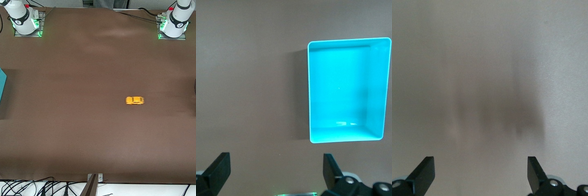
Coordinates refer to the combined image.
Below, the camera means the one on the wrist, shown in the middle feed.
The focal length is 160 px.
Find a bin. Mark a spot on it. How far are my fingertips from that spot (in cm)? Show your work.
Where the fingertips would meet: pixel (278, 157), depth: about 16.4 cm
Bin: pixel (347, 135), depth: about 55.2 cm
Ahead = object depth - fingertip depth = 55.2 - 16.4 = 38.8 cm
Right of the fingertips: about 21.7 cm
Down from the fingertips: about 6.8 cm
Total distance = sqrt(ahead^2 + right^2 + down^2) = sqrt(38.8^2 + 21.7^2 + 6.8^2) = 45.0 cm
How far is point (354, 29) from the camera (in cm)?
54.4
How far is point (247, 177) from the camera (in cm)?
67.0
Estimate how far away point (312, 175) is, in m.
0.664
